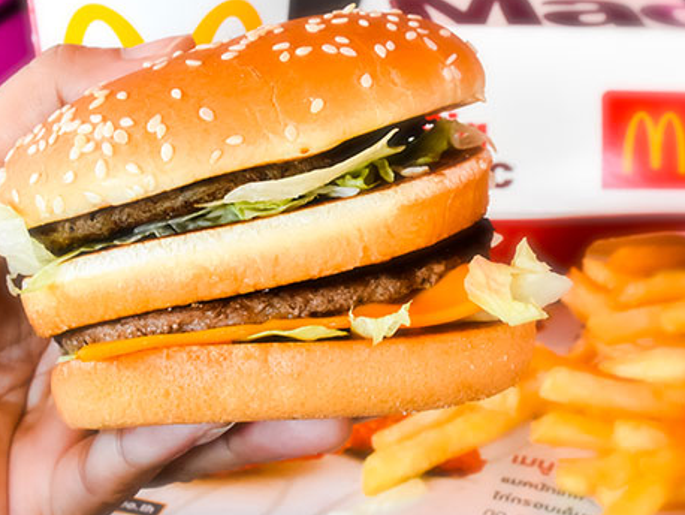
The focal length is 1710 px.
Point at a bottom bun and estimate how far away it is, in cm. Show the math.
Pixel: (290, 378)
Endpoints: (57, 395), (528, 360)
Size in the image = √((528 − 57)² + (395 − 360)²) = 472 px
Actual size ≈ 9.3 cm
Depth = focal length × actual size / size in the image = 1710 × 9.3 / 472 = 33.7 cm
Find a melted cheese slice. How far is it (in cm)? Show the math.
Pixel: (419, 316)
Endpoints: (75, 355), (467, 298)
Size in the image = √((467 − 75)² + (355 − 298)²) = 396 px
Actual size ≈ 7.7 cm
Depth = focal length × actual size / size in the image = 1710 × 7.7 / 396 = 33.2 cm
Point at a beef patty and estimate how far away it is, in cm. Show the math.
Pixel: (301, 294)
Endpoints: (62, 348), (489, 246)
Size in the image = √((489 − 62)² + (348 − 246)²) = 439 px
Actual size ≈ 8.6 cm
Depth = focal length × actual size / size in the image = 1710 × 8.6 / 439 = 33.5 cm
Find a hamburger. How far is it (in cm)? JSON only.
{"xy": [271, 234], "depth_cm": 32.9}
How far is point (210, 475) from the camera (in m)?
0.388
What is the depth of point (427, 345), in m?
0.335
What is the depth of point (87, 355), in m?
0.335
